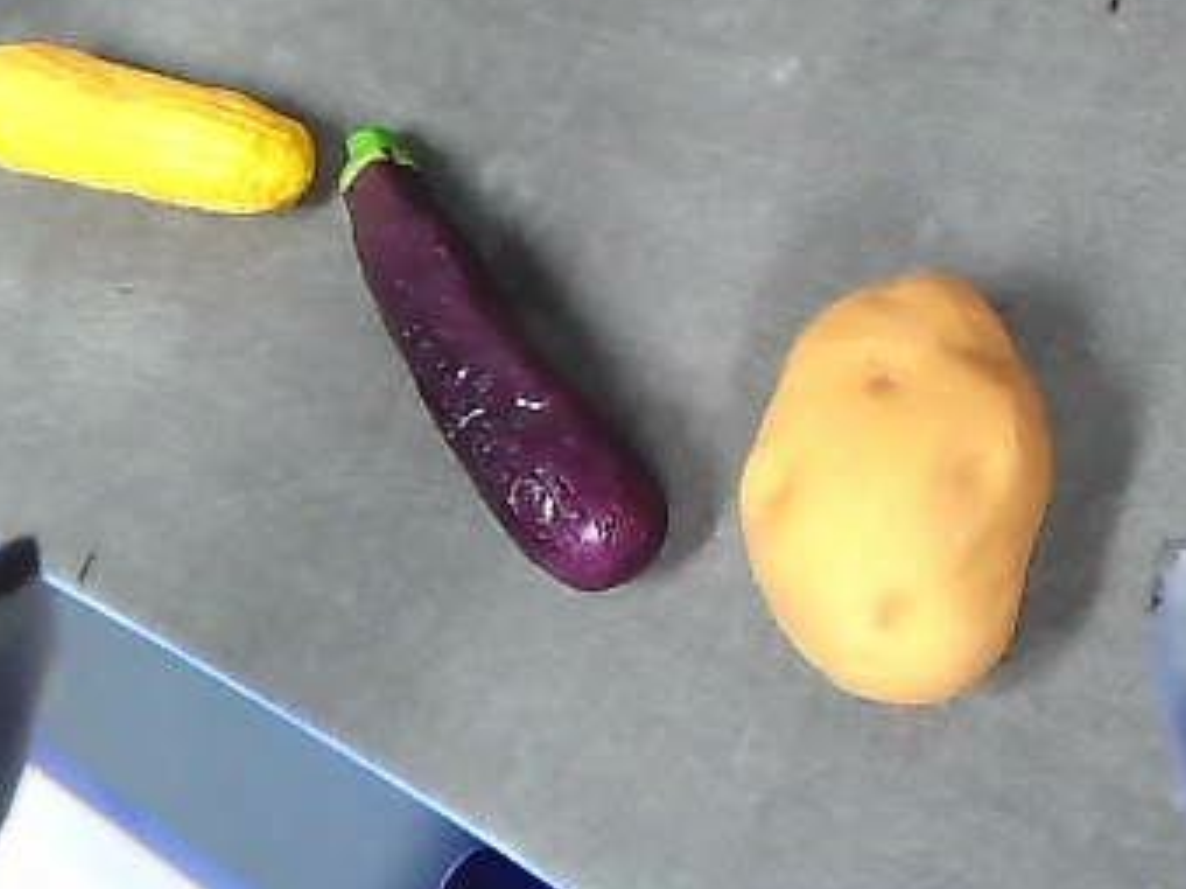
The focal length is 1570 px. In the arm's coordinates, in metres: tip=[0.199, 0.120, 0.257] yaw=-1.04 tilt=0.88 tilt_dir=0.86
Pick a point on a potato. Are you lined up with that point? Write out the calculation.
Potato: at (900, 484)
Where the gripper would land if lowered vertically: (1009, 863)
Gap right in the image ~ -0.007 m
Gap up in the image ~ 0.068 m
Image right, in the arm's axes = (cos(yaw), sin(yaw)) = (cos(-1.04), sin(-1.04)) = (0.506, -0.862)
Image up, in the arm's axes = (-sin(yaw), cos(yaw)) = (0.862, 0.506)
Move = gap right * image right + gap up * image up = -0.007 * (0.506, -0.862) + 0.068 * (0.862, 0.506) = (0.055, 0.040) m
New position = tip + move = (0.199, 0.120) + (0.055, 0.040) = (0.254, 0.160) m
Distance to move = sqrt(0.055**2 + 0.040**2) = 0.068 m
Lined up (within 0.02 m)? 0.068 >= 0.02, so no
